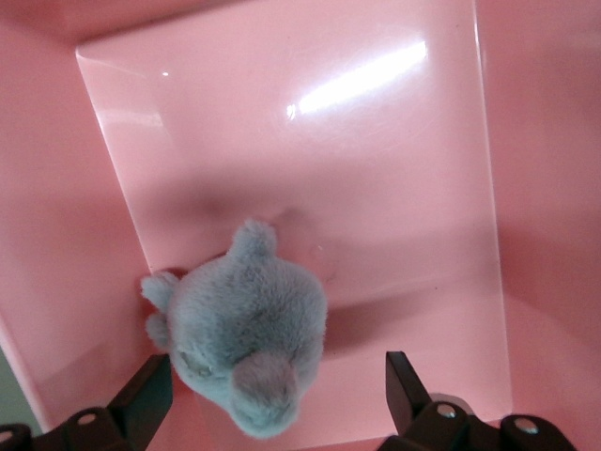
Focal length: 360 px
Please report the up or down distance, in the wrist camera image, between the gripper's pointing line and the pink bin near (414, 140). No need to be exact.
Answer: up: 4 inches
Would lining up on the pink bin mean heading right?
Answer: yes
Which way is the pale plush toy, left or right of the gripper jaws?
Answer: left
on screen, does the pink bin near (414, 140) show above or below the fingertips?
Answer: above
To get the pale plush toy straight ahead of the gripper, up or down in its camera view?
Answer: up
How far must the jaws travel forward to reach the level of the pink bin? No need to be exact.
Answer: 2 inches
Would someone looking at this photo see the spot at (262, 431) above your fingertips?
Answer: no
